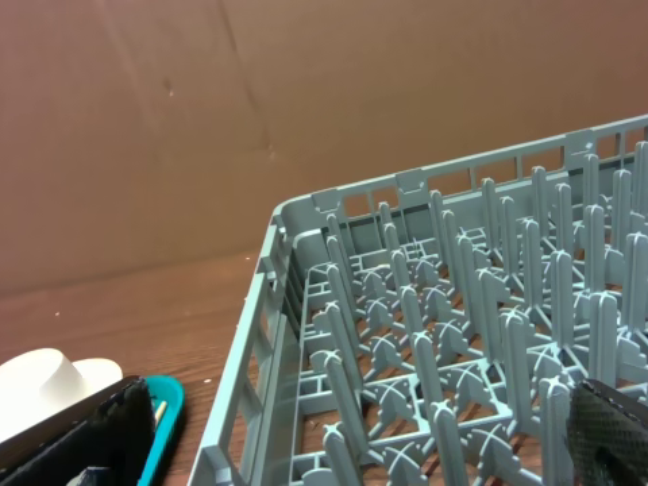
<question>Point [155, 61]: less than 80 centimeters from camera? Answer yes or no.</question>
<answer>Yes.</answer>
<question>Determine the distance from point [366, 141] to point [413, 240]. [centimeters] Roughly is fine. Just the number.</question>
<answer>16</answer>
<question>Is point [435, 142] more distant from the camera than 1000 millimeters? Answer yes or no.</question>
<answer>No.</answer>
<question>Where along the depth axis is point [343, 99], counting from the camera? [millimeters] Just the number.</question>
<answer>556</answer>
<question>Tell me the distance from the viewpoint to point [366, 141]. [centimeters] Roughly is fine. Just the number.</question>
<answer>58</answer>
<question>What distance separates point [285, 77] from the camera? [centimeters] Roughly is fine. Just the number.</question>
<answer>55</answer>
